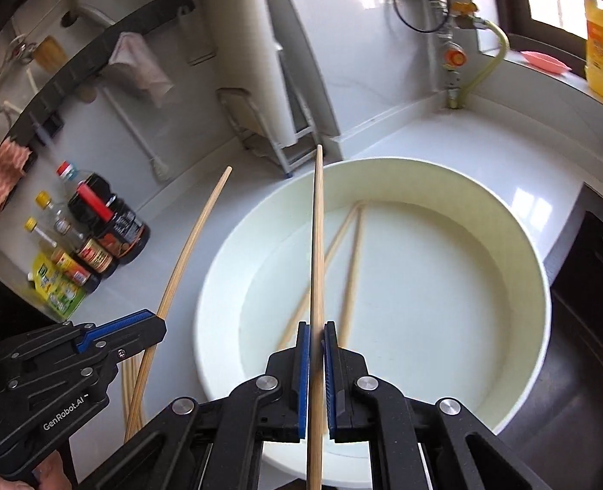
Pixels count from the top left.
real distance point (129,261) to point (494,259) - 62.1 centimeters
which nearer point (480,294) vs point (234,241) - Point (480,294)
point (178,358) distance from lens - 29.0 centimeters
